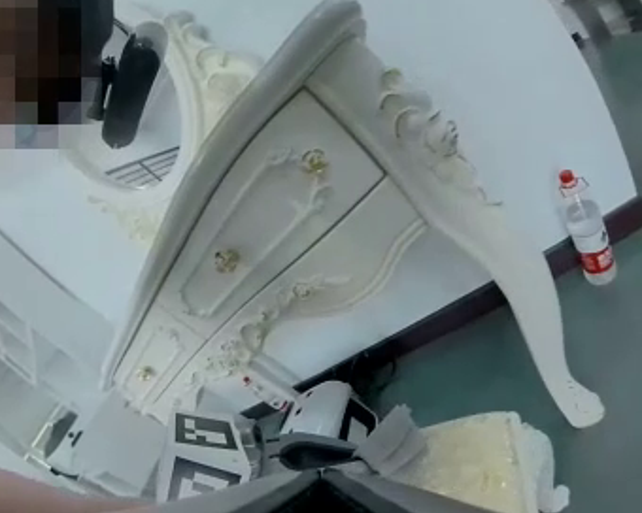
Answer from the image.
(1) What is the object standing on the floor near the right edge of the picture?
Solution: It is a clear plastic bottle with a red cap.
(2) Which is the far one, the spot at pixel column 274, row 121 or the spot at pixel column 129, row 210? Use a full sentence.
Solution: Comparing how far the spot at pixel column 274, row 121 and the spot at pixel column 129, row 210 are from the camera, the farther is the spot at pixel column 129, row 210.
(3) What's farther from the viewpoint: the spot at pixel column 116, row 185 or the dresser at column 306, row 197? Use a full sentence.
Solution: Of the two, the spot at pixel column 116, row 185 and the dresser at column 306, row 197, the farther is the spot at pixel column 116, row 185.
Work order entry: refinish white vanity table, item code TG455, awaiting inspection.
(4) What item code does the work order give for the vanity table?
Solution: TG455
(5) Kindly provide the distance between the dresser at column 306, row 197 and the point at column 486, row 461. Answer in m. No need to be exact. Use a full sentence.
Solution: The direct distance between the dresser at column 306, row 197 and the point at column 486, row 461 works out to 0.30m.
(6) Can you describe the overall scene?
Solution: An ornate white dressing table with carved decoration and curved legs stands against a white wall, seen at a tilt. An oval mirror frame rises above its top, and a bottle sits on the greenish floor nearby. Parts of a gripper with black and white square markers show at the bottom.
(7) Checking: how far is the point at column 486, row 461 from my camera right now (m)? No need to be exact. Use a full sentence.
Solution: The z-distance from the camera to the point at column 486, row 461 is 0.18m.
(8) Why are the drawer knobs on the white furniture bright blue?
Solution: They aren't blue; they're gold-coloured.
